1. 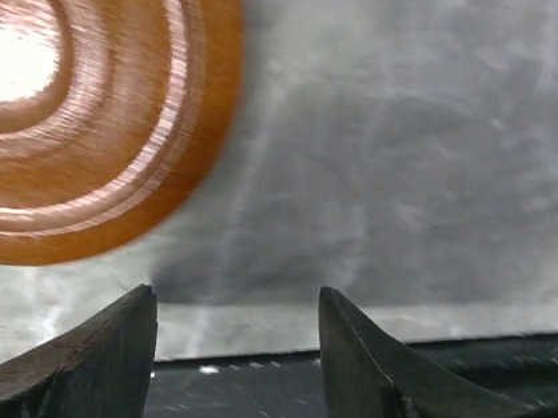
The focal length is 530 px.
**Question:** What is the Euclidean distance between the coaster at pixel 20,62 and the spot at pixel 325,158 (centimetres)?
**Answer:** My estimate is 7.0 centimetres.

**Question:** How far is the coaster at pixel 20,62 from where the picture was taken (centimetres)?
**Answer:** Looks like 10.6 centimetres.

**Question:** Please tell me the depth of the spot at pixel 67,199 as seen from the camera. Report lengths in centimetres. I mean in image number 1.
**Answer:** The spot at pixel 67,199 sits about 12.3 centimetres away.

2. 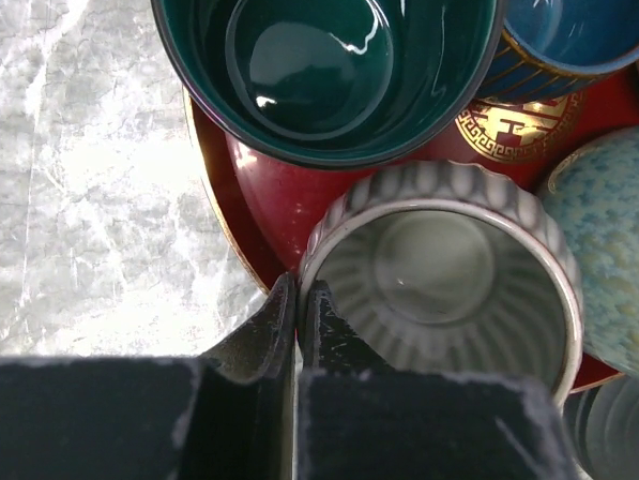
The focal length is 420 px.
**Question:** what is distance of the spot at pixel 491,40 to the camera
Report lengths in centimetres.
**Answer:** 10.8 centimetres from the camera.

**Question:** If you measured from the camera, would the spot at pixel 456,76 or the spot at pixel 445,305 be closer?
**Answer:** The spot at pixel 456,76 is nearer.

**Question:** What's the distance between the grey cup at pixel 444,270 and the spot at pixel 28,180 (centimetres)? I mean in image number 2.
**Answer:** Approximately 18.6 centimetres.

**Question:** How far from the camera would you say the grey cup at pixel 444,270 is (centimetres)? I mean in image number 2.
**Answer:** 17.5 centimetres or so.

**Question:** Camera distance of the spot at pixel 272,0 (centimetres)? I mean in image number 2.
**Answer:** The spot at pixel 272,0 sits about 16.8 centimetres away.

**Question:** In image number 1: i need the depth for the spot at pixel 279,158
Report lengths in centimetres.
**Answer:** It's roughly 12.9 centimetres from the lens.

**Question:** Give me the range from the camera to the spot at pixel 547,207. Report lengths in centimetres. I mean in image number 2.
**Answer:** About 17.5 centimetres.

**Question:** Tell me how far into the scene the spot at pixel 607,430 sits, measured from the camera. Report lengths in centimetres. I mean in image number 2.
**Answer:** It's 22.9 centimetres away.

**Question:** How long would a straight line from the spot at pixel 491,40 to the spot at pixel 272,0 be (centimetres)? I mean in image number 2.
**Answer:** Around 9.8 centimetres, point to point.

